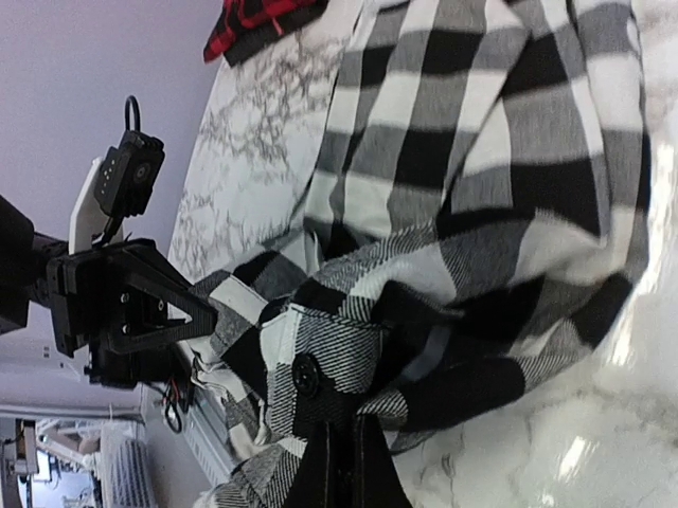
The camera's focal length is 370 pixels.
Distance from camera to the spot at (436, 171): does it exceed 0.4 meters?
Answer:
No
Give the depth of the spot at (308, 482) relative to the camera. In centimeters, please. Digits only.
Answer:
6.2
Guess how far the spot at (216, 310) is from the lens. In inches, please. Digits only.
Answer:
8.0
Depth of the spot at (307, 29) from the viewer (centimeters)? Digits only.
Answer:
38.5
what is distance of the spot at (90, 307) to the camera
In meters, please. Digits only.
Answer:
0.195
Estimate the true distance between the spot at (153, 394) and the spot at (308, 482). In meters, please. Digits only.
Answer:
0.730
